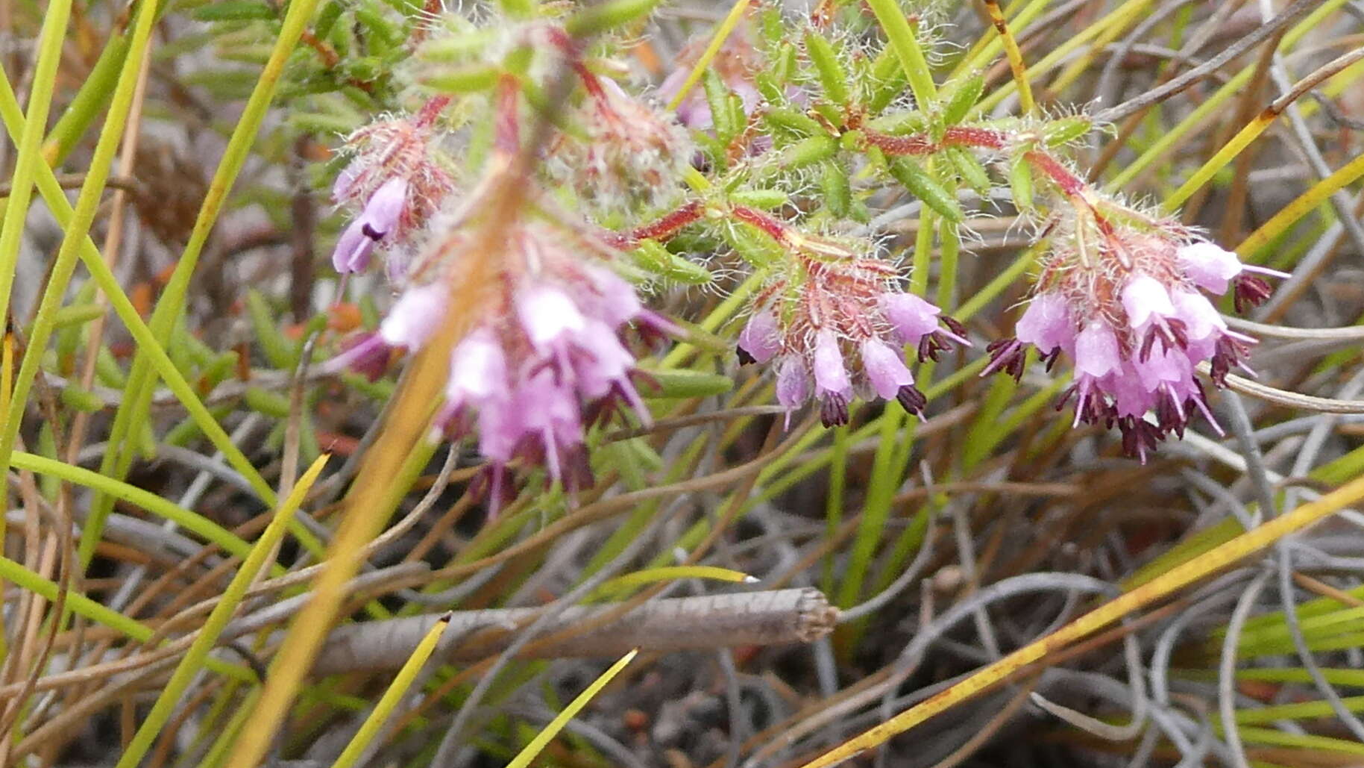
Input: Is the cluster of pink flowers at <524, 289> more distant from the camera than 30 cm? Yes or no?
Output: No.
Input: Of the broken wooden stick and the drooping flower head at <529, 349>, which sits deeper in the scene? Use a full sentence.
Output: Between the broken wooden stick and the drooping flower head at <529, 349>, the object deeper in the scene is the broken wooden stick.
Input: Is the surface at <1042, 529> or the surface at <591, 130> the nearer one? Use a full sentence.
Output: Between the surface at <1042, 529> and the surface at <591, 130>, the one more in the foreground is the surface at <591, 130>.
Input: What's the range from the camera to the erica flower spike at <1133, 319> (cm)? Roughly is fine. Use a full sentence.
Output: Along the camera's viewing axis, the erica flower spike at <1133, 319> is 15 cm out.
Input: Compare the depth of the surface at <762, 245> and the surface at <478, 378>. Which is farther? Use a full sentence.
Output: Of the surface at <762, 245> and the surface at <478, 378>, the one sitting further away is the surface at <762, 245>.
